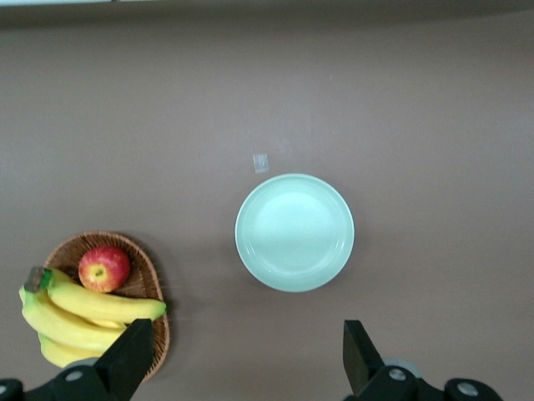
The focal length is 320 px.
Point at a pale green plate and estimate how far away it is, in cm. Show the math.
Position in the image: (294, 233)
Edges: (234, 233), (354, 233)
Size in pixels = 354 - 234 = 120 px
Actual size ≈ 19.8 cm
Distance = focal length × actual size / size in pixels = 320 × 19.8 / 120 = 52.8 cm
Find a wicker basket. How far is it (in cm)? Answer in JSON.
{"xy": [150, 276], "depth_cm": 54.8}
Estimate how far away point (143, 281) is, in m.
0.560
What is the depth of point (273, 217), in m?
0.553
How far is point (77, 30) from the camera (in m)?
0.550
